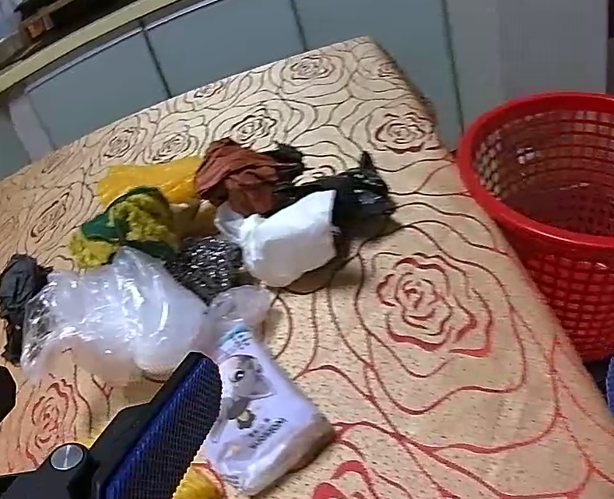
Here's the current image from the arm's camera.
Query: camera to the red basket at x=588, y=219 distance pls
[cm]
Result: 42.2 centimeters
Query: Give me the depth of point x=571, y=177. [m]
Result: 0.406 meters
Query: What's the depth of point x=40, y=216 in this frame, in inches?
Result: 20.0 inches
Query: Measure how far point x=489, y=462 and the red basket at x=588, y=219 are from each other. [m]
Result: 0.340 meters
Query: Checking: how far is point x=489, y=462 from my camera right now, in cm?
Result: 18.1 centimeters
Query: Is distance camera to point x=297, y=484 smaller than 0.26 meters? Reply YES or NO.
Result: YES
